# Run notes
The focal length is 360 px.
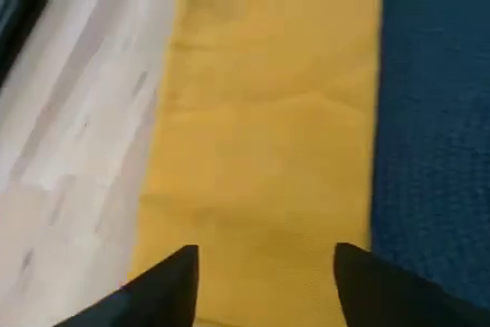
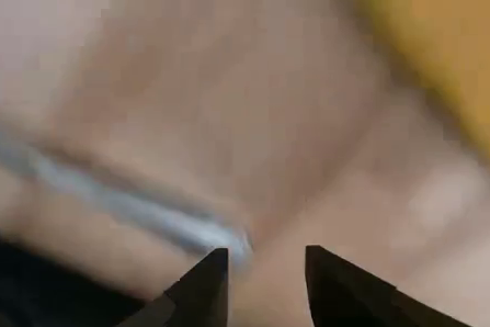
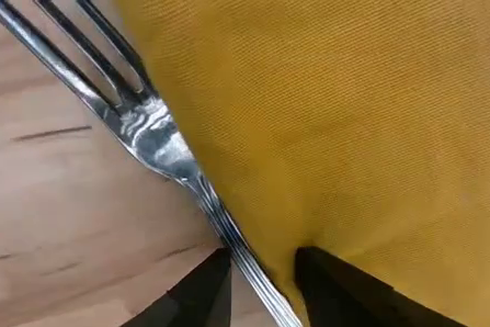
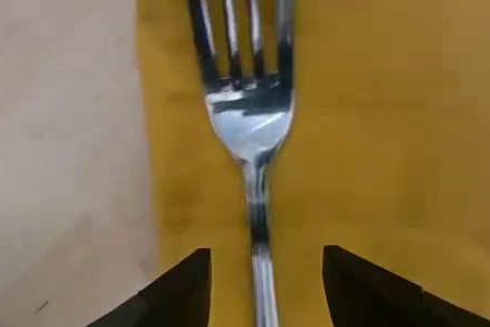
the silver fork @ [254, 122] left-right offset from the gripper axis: Left: 0.4 centimeters
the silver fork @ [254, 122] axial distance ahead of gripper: 1.1 centimeters
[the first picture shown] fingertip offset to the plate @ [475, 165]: Right: 9.6 centimeters; up: 1.7 centimeters; forward: 5.6 centimeters
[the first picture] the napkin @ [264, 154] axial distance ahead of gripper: 8.5 centimeters
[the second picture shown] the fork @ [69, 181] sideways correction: Left: 6.3 centimeters
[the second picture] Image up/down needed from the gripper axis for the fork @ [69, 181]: Up
